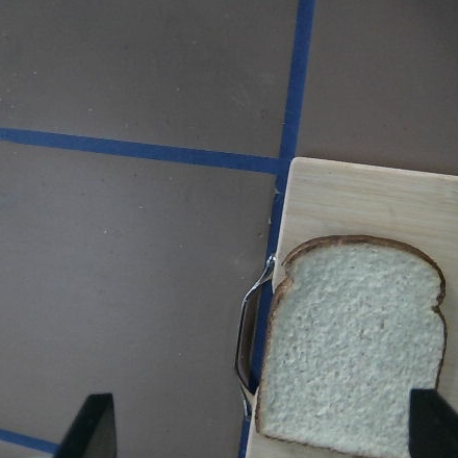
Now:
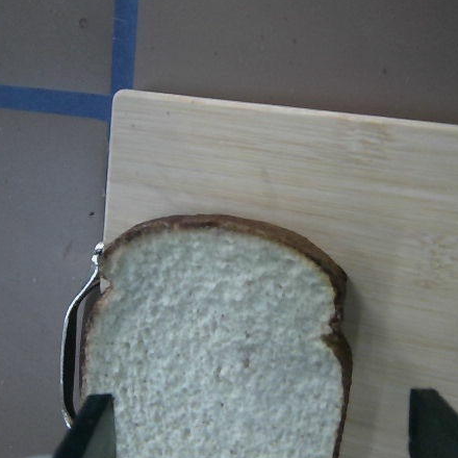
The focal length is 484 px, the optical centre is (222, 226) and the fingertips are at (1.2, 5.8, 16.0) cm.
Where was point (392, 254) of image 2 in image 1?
out of view
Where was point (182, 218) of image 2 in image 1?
[340, 237]
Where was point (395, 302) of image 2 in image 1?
out of view
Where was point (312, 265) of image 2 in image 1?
[427, 265]
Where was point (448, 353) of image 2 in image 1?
out of view
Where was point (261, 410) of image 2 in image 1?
[390, 355]
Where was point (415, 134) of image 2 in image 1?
out of view
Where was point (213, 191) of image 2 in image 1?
[357, 220]
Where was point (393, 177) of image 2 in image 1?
out of view
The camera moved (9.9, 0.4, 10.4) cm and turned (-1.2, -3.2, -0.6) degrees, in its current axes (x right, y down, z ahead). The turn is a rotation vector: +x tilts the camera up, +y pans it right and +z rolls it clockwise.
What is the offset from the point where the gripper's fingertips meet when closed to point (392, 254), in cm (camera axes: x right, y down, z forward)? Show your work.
Same point in image 1: out of view, so can't triangulate
Estimated depth ≈ 16.6 cm
Right of the camera = (x - centre x) * depth / focal length = (392 - 222) * 16.6 / 484 = 5.8 cm
Down from the camera = (y - centre y) * depth / focal length = (254 - 226) * 16.6 / 484 = 1.0 cm
From the fingertips = (right, down, depth) - fingertips = (5.8, 1.0, 16.6) - (1.2, 5.8, 16.0) = (4.6, -4.8, 0.6) cm
Between the fingers? no
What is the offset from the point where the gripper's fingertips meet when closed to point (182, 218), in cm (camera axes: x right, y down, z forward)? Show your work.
Same point in image 1: (340, 237)
Lens distortion: small
With the camera's turn undone = (340, 237) rotated by (1.2, 3.2, 0.6) degrees = (369, 228)
Disparity in x = 369 - 182 = 187 px
Pixels from centre = 369 - 222 = 147 px
Depth = (focal length * move right - pixels from centre * move ahead) / disparity = (484 * 9.9 - 147 * 10.4) / 187 = (4791.6 - 1528.8) / 187 = 3262.8 / 187 = 17.4 cm
Right of the camera = (x - centre x) * depth / focal length = (182 - 222) * 17.4 / 484 = -1.4 cm
Down from the camera = (y - centre y) * depth / focal length = (218 - 226) * 17.4 / 484 = -0.3 cm
From the fingertips = (right, down, depth) - fingertips = (-1.4, -0.3, 17.4) - (1.2, 5.8, 16.0) = (-2.6, -6.1, 1.4) cm
Between the fingers? no
